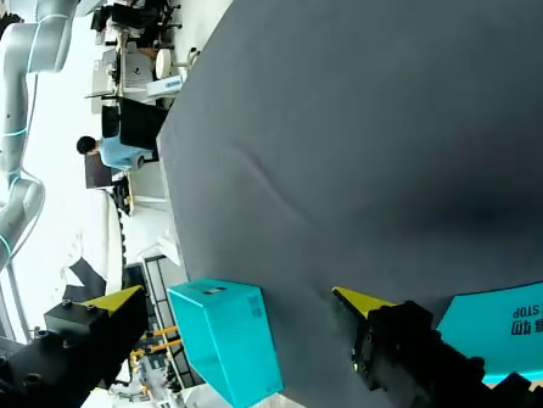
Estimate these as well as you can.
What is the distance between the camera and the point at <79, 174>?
255 centimetres
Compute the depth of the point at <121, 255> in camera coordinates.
28 centimetres
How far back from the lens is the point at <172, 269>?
303 centimetres
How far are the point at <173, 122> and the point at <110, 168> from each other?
243 centimetres
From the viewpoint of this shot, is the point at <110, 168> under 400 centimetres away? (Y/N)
Y
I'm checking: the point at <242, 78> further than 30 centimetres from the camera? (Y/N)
Y
